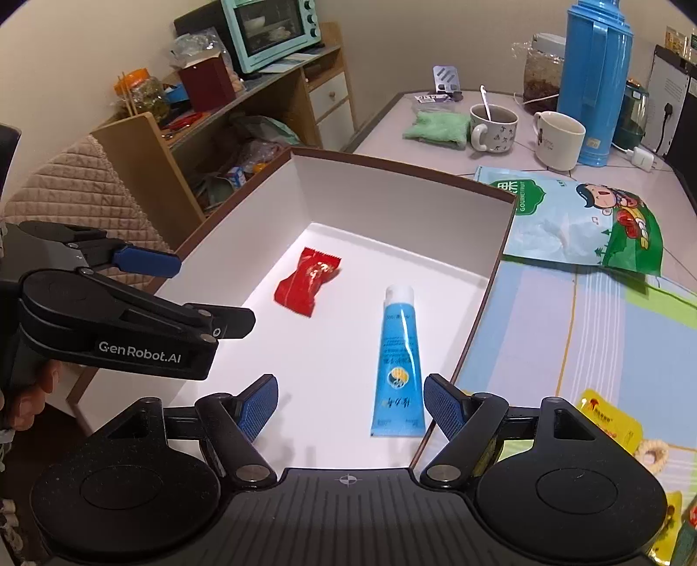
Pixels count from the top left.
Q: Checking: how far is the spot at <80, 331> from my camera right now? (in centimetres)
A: roughly 8.2 centimeters
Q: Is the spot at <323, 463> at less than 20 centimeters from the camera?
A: nope
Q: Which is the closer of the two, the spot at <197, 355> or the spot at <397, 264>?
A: the spot at <197, 355>
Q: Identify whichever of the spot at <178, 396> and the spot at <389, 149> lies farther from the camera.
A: the spot at <389, 149>
